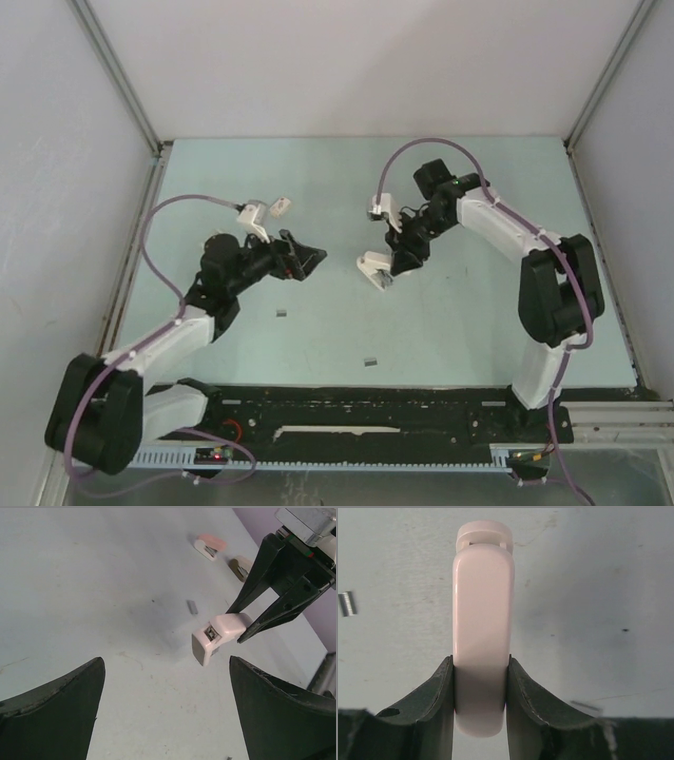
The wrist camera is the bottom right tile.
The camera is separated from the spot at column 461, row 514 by 235 mm.
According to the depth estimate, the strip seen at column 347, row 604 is 264 mm from the camera.
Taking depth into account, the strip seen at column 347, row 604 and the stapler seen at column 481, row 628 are 224 mm apart.
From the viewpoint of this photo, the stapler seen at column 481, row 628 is 115 mm away.
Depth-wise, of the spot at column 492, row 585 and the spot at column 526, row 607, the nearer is the spot at column 492, row 585.
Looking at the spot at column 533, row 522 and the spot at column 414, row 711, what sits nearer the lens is the spot at column 414, row 711.
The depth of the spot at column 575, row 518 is 223 mm.
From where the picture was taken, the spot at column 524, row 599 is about 237 mm away.
